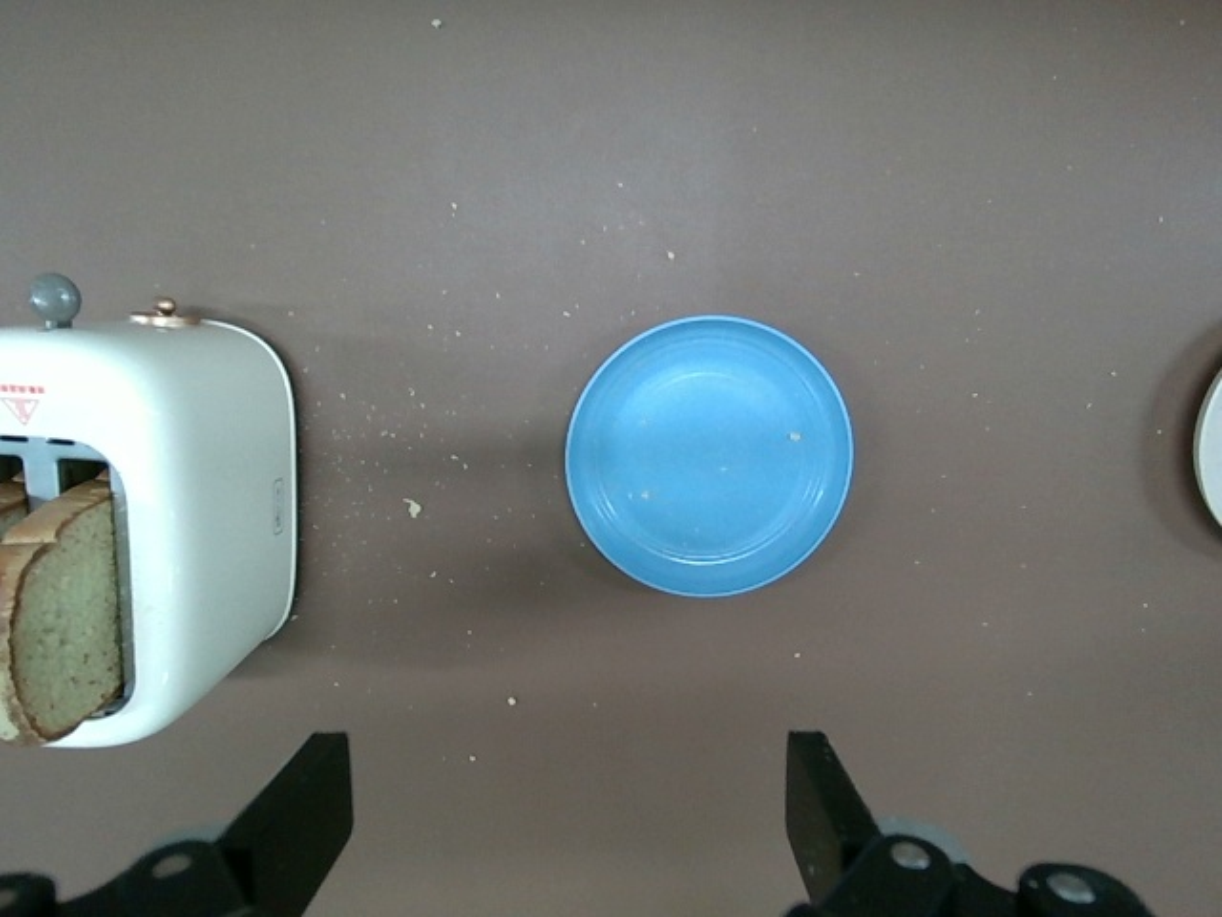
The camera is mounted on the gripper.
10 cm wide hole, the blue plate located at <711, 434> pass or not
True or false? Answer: false
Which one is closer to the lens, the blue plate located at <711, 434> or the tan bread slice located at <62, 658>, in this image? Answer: The tan bread slice, I think.
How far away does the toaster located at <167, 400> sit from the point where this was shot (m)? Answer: Approximately 0.368 m.
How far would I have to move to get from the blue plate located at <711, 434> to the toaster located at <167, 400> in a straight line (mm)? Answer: I'd say 331 mm.
